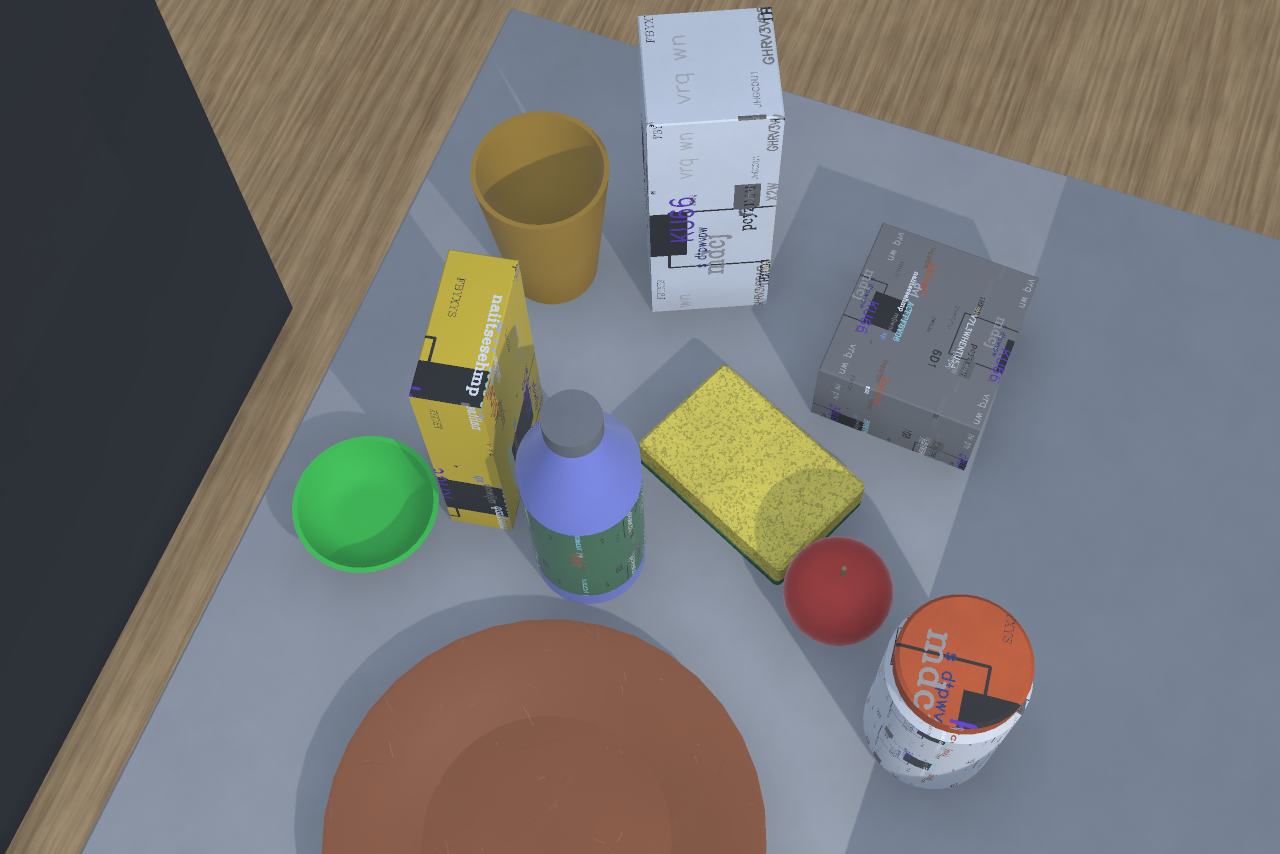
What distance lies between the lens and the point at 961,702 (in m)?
0.78

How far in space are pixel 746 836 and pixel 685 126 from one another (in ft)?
1.20

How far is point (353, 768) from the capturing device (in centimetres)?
87.9

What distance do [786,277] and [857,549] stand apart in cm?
20.4

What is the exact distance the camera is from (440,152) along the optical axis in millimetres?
1061

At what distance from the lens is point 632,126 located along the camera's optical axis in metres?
1.06

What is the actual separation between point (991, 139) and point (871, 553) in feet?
3.41

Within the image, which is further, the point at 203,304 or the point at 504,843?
the point at 203,304

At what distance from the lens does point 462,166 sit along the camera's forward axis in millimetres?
1056

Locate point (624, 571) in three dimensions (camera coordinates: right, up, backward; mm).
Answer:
(-8, -79, -906)

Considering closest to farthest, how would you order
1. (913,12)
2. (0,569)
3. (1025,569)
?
1. (1025,569)
2. (0,569)
3. (913,12)

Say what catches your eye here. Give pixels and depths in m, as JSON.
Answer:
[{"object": "bottle", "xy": [583, 499], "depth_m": 0.809}]

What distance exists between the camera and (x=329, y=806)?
2.850 feet

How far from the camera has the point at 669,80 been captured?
841mm

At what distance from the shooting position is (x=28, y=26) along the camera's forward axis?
114.8cm

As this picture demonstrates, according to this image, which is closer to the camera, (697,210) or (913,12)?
(697,210)

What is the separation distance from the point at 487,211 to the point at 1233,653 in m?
0.48

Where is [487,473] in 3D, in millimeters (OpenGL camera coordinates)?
(-81, -25, -878)
